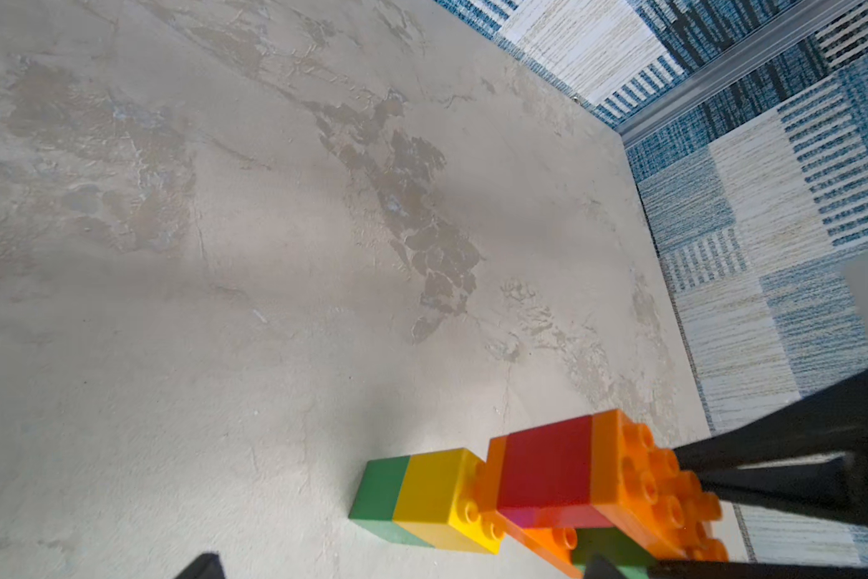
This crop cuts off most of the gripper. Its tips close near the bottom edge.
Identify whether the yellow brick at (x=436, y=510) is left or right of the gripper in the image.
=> That's right.
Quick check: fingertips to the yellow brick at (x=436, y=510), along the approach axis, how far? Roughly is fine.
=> 6cm in the pointing direction.
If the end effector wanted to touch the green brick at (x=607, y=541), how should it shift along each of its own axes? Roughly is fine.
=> Move the gripper 8cm to the right, 5cm down and 5cm forward.
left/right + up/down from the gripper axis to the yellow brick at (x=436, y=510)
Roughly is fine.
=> It's 1cm to the right and 5cm down.
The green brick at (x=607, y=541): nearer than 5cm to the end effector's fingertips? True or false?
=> False.
